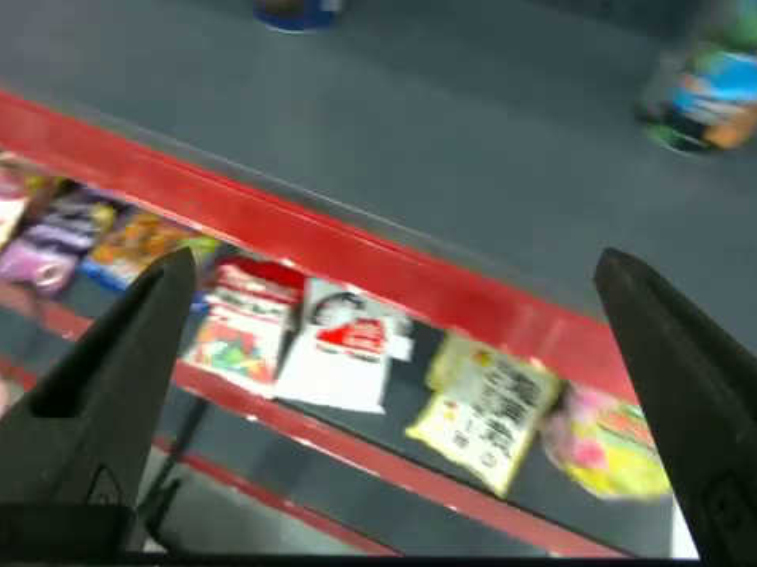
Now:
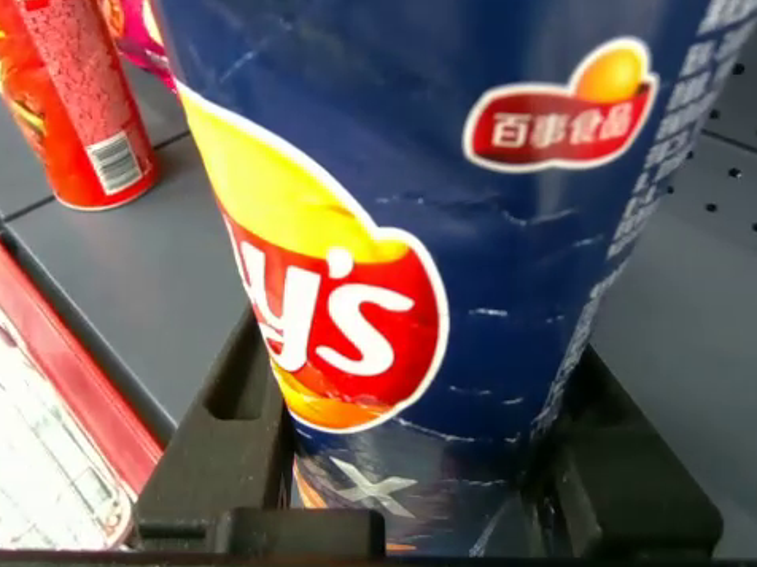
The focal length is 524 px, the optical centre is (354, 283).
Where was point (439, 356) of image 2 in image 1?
out of view
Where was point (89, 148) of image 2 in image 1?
out of view
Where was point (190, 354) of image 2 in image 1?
[1, 44]
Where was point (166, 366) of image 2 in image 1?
out of view
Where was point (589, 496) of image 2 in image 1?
on the gripper
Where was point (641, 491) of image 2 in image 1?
on the gripper
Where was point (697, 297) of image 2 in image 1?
out of view
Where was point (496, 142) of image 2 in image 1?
out of view
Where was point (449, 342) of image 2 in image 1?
out of view
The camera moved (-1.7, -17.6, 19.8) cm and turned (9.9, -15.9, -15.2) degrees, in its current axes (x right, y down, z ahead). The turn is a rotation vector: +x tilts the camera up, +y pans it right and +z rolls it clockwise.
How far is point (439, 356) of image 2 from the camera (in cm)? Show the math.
In image 1: out of view, so can't triangulate
Depth ~ 6.2 cm
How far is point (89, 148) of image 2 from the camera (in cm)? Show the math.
In image 1: out of view, so can't triangulate
Depth ~ 28.6 cm
